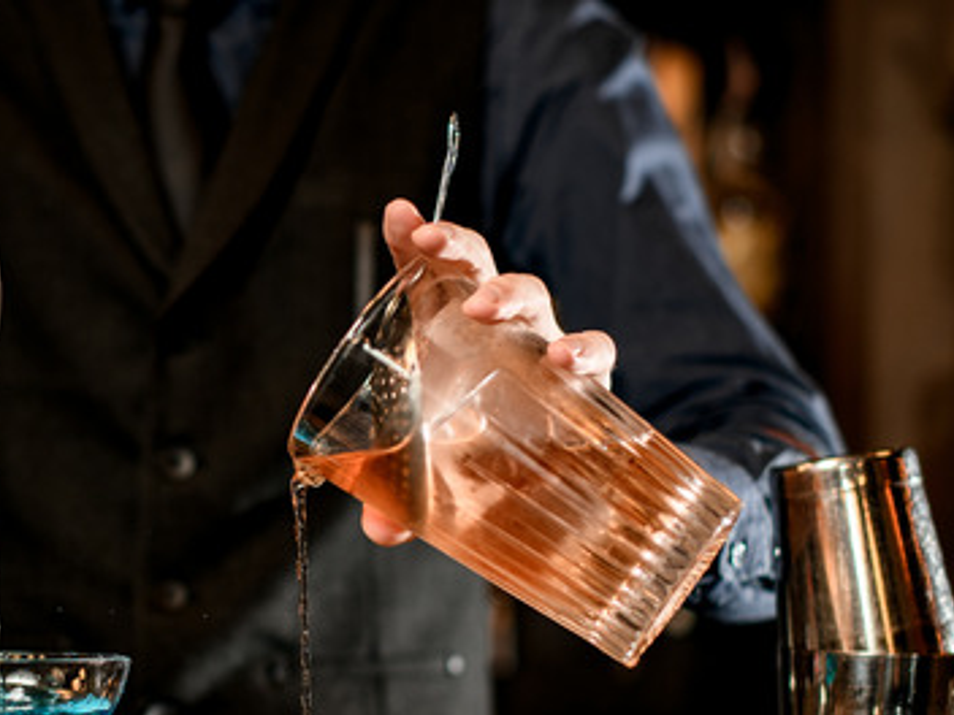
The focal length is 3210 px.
### What's the camera depth reading for the spot at pixel <521, 348>? Report lengths in feet.
4.0

### what is distance between the amber drink at <510, 467> and the spot at pixel <161, 586>
Report lengths in feet.
1.4

### Distance of the spot at pixel <131, 480> relative to the spot at pixel <386, 402>? Report lengths in feet.
1.5

